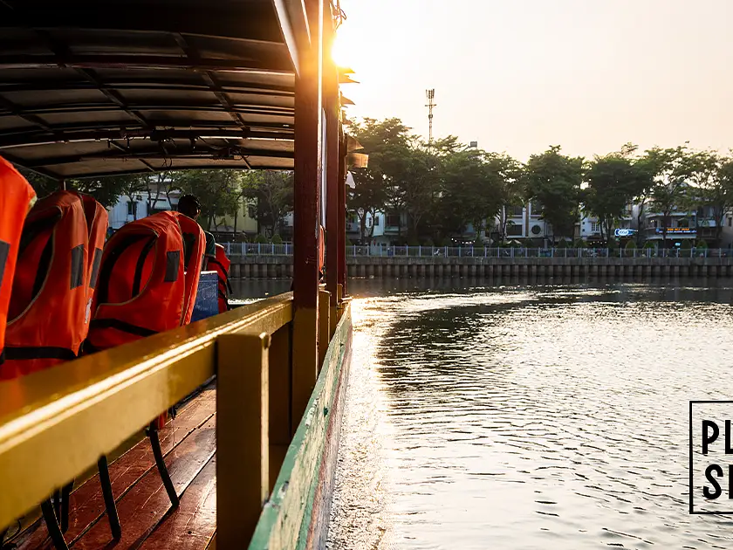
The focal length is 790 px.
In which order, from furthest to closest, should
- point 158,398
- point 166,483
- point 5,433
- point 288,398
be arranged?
point 288,398, point 166,483, point 158,398, point 5,433

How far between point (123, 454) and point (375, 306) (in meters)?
18.8

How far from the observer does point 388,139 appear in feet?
156

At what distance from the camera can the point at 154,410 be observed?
4.12ft

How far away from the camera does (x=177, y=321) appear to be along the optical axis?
298 centimetres

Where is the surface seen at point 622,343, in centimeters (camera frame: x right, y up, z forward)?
(472, -126, 1481)

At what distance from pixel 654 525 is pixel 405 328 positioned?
11.6 m

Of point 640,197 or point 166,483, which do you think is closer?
point 166,483

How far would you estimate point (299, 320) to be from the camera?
407 cm

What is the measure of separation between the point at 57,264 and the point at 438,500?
410cm

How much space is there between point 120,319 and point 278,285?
2988 cm

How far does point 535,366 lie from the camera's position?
11.8 m

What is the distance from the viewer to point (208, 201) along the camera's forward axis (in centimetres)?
4086

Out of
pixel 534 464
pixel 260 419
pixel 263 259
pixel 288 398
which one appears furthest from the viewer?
pixel 263 259

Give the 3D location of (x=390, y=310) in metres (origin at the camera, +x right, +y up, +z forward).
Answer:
(0.65, -0.96, 21.61)

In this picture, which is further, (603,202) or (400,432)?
(603,202)

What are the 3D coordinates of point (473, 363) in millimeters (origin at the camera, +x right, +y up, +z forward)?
(1587, -1317, 11875)

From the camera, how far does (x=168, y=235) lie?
113 inches

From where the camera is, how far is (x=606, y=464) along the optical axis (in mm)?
6635

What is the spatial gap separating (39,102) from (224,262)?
94.4 inches

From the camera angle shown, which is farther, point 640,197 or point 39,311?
point 640,197

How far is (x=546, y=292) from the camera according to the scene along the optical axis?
32.1 m

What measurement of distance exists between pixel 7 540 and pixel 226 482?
125 centimetres
